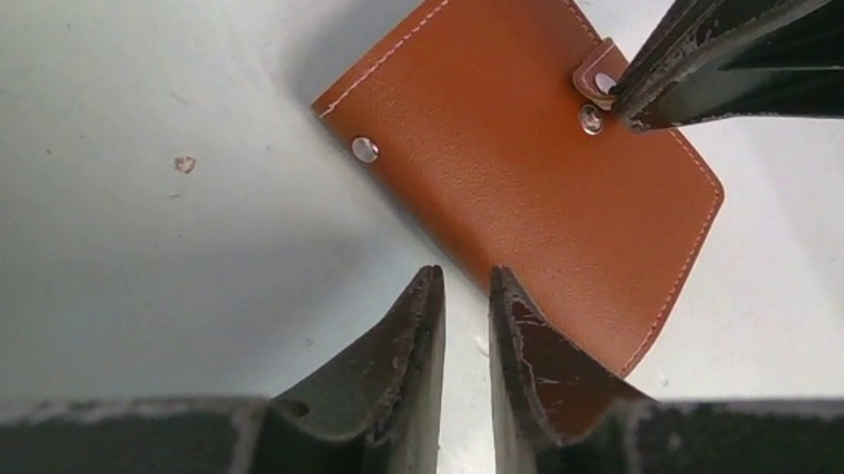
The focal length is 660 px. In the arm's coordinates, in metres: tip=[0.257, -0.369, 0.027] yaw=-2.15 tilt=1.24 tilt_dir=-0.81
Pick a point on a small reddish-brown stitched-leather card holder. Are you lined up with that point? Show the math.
Small reddish-brown stitched-leather card holder: at (567, 204)
Going straight down, the gripper lands at: (421, 294)
Error right in the picture ≈ 0.030 m
Error up in the picture ≈ 0.022 m
Picture right, in the arm's axes = (cos(yaw), sin(yaw)) = (cos(-2.15), sin(-2.15)) = (-0.547, -0.837)
Picture up, in the arm's axes = (-sin(yaw), cos(yaw)) = (0.837, -0.547)
Move = error right × picture right + error up × picture up = 0.030 × (-0.547, -0.837) + 0.022 × (0.837, -0.547) = (0.002, -0.037) m
Target = tip + move = (0.257, -0.369) + (0.002, -0.037) = (0.259, -0.406) m
Distance to move = √(0.002² + (-0.037)²) = 0.037 m
Lined up (within 0.02 m)? 0.037 ≥ 0.02, so no
